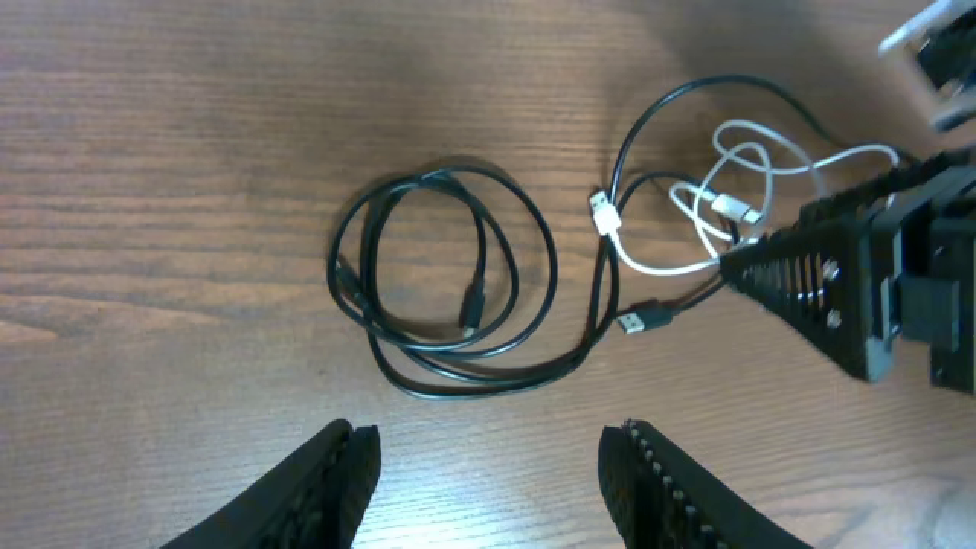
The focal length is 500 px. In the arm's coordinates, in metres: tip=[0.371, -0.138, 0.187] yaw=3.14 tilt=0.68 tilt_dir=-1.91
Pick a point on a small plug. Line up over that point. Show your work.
Small plug: at (473, 305)
Where the gripper would land: (402, 394)
Offset right in the image ≈ 0.038 m
Offset up in the image ≈ 0.050 m
Image right, in the arm's axes = (cos(yaw), sin(yaw)) = (cos(3.14), sin(3.14)) = (-1.000, 0.002)
Image up, in the arm's axes = (-sin(yaw), cos(yaw)) = (-0.002, -1.000)
Move = offset right × image right + offset up × image up = 0.038 × (-1.000, 0.002) + 0.050 × (-0.002, -1.000) = (-0.038, -0.050) m
Target = tip + move = (0.371, -0.138) + (-0.038, -0.050) = (0.333, -0.188) m
Length of the move = √((-0.038)² + (-0.050)²) = 0.063 m
Lined up to begin with (within 0.02 m)? 0.063 ≥ 0.02, so no
